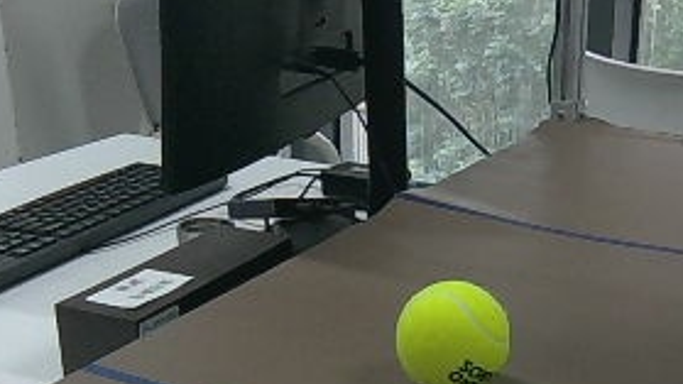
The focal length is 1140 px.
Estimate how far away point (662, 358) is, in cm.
74.0
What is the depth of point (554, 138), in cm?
127.2
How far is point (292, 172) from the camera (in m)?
1.42
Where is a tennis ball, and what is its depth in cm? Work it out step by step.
Position in the image: (449, 338)
Edge pixels: (397, 338), (507, 338)
Span in the image = 507 − 397 = 110 px
Real span ≈ 6.5 cm
Distance from the camera = focal length × real span ÷ span in the image = 1140 × 6.5 ÷ 110 = 67.4 cm
